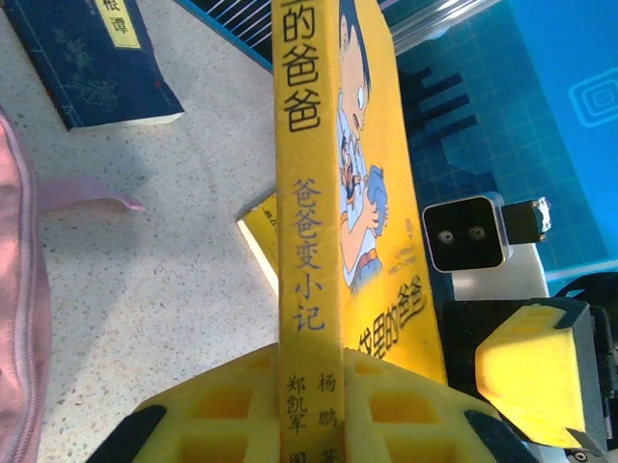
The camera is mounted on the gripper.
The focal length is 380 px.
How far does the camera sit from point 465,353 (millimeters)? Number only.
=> 206
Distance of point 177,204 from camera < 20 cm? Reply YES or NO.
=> NO.
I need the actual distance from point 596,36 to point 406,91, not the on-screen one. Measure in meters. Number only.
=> 0.298
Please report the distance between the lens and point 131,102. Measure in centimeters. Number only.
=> 37.5
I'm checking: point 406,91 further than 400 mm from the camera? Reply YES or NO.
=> YES.
